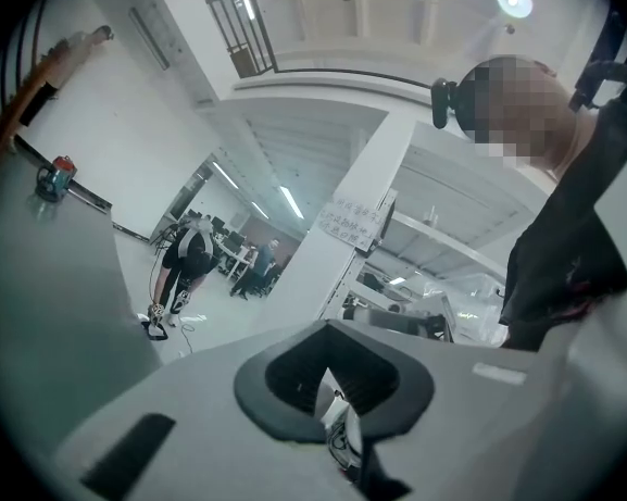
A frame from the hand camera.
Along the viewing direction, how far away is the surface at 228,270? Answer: 14.9 feet
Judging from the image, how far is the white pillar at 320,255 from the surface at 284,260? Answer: 12.0 feet
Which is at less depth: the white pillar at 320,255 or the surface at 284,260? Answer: the white pillar at 320,255
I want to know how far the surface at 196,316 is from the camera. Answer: 6.9 feet
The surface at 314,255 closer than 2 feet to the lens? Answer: nope
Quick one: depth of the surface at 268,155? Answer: 9.5 feet
